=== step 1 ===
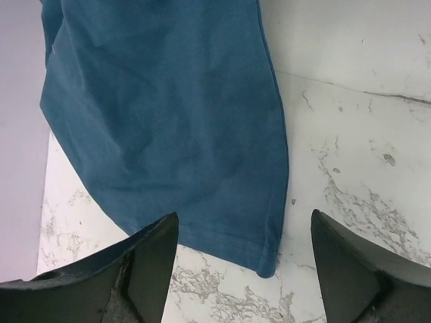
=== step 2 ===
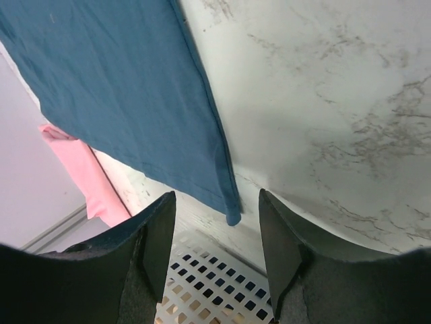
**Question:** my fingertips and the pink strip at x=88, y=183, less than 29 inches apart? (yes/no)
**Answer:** Yes.

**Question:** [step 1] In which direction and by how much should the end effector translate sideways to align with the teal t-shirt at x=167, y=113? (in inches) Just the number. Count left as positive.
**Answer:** +1.9

